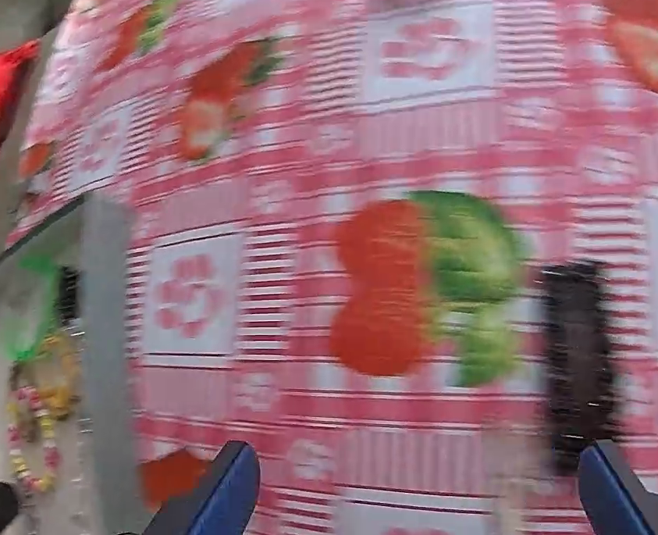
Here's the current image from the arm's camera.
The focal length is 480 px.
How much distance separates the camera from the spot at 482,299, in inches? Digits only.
7.2
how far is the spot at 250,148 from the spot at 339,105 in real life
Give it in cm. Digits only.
5.5
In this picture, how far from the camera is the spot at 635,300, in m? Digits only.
0.155
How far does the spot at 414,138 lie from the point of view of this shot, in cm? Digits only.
21.6
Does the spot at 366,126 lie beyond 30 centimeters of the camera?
no
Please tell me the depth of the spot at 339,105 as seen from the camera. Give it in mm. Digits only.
242
